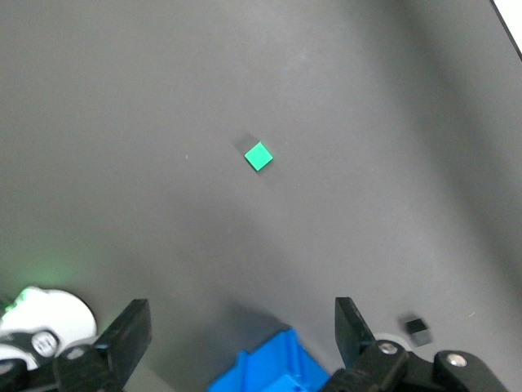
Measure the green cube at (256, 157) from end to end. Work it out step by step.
Real size ≈ 3.8 cm
Endpoints: (250, 164), (266, 149)
Size in pixels = √((266 − 250)² + (164 − 149)²) = 22 px
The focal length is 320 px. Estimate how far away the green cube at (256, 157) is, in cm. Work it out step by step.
Distance = focal length × real size ÷ size in pixels = 320 × 3.8 ÷ 22 = 55.3 cm
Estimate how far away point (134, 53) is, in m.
0.535
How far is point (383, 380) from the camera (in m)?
0.087
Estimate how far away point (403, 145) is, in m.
0.562
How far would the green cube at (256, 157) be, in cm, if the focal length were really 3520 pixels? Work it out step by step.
Distance = focal length × real size ÷ size in pixels = 3520 × 3.8 ÷ 22 = 608.0 cm
